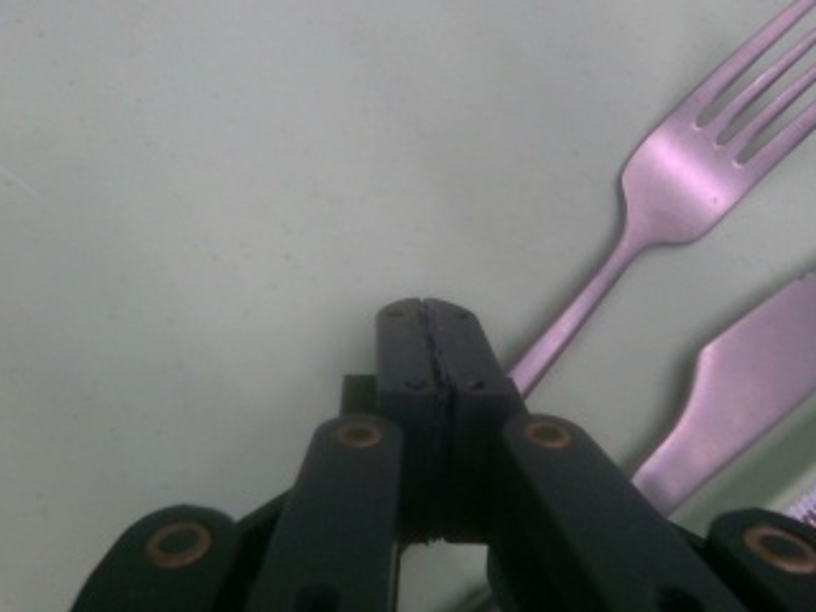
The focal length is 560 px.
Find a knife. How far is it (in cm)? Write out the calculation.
Location: (794, 340)
Edges: (747, 317), (809, 392)
Apparent size = sqrt((809 - 747)^2 + (392 - 317)^2) = 97 px
Real size: about 1.9 cm
Depth = focal length * real size / apparent size = 560 * 1.9 / 97 = 11.0 cm
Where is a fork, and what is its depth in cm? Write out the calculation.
Location: (705, 159)
Edges: (652, 133), (726, 210)
Apparent size = sqrt((726 - 652)^2 + (210 - 133)^2) = 107 px
Real size: about 2.3 cm
Depth = focal length * real size / apparent size = 560 * 2.3 / 107 = 12.0 cm
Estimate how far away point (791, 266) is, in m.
0.119
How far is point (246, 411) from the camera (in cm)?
11.1
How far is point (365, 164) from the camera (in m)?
0.117
